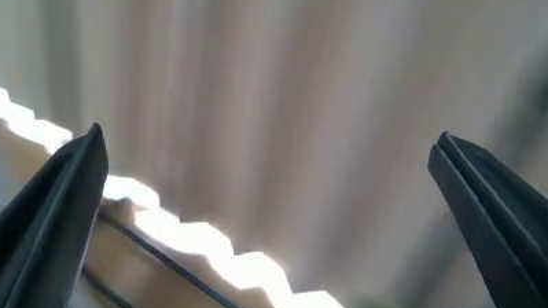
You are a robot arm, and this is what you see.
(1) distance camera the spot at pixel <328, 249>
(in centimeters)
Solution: 100 centimeters
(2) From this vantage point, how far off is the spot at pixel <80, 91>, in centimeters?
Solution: 107 centimeters
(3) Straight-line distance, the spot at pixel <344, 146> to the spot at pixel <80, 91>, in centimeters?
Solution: 67 centimeters
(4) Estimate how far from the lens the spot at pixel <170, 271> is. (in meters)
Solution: 1.04 meters
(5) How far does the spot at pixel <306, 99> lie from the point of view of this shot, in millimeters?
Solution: 809 millimeters
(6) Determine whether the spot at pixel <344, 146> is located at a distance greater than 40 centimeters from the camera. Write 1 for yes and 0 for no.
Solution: 1
